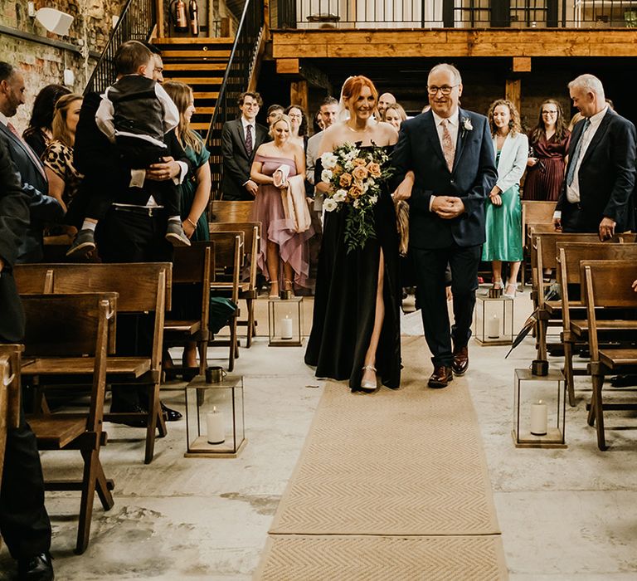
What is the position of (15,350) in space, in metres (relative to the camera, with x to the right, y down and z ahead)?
(-0.81, 0.16, 2.39)

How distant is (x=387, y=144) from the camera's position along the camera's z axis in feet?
18.1

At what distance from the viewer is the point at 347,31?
40.3 feet

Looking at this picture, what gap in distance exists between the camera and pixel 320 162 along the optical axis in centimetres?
563

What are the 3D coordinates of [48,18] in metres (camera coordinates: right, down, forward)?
(-3.23, -3.24, 10.66)

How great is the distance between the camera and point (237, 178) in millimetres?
9875

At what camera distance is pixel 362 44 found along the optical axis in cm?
1228

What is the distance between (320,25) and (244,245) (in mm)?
9144

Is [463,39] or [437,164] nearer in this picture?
[437,164]

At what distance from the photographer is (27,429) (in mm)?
2771

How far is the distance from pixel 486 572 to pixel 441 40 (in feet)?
34.3

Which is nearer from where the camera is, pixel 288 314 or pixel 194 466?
pixel 194 466

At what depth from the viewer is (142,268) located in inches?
166

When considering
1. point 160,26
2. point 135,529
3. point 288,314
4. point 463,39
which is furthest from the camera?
point 160,26

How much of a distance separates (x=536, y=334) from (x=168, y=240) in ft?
9.92

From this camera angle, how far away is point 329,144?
5.60 meters

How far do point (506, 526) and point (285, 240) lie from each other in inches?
239

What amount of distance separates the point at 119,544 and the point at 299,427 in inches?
64.7

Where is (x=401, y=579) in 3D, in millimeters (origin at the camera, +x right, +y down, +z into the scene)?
(265, 920, 2840)

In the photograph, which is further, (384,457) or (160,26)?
(160,26)

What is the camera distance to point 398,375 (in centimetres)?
546

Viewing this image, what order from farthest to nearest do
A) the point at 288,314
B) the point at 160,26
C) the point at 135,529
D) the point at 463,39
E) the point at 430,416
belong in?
the point at 160,26 > the point at 463,39 > the point at 288,314 > the point at 430,416 > the point at 135,529

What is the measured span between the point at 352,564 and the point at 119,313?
6.35 ft
